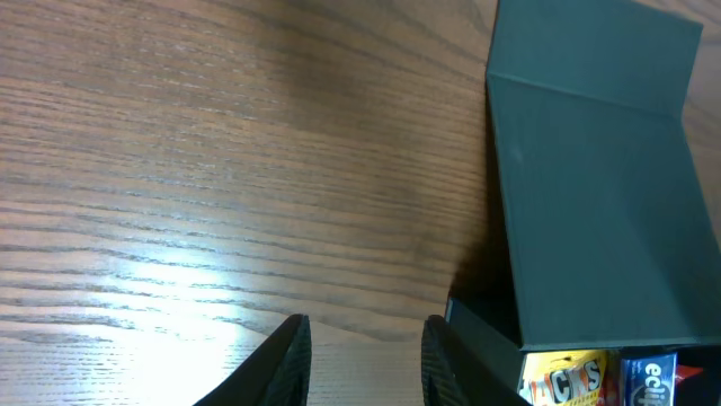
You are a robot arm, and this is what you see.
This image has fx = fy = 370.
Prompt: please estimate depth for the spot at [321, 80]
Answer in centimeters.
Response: That's 22.5 centimeters.

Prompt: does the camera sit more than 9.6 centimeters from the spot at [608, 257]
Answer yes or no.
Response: yes

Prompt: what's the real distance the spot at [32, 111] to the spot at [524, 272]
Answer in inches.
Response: ~11.0 inches

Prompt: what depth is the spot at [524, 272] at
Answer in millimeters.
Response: Approximately 214 millimeters.

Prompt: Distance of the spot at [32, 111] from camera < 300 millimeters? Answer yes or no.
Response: yes

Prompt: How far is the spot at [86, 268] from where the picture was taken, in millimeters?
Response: Approximately 205 millimeters.

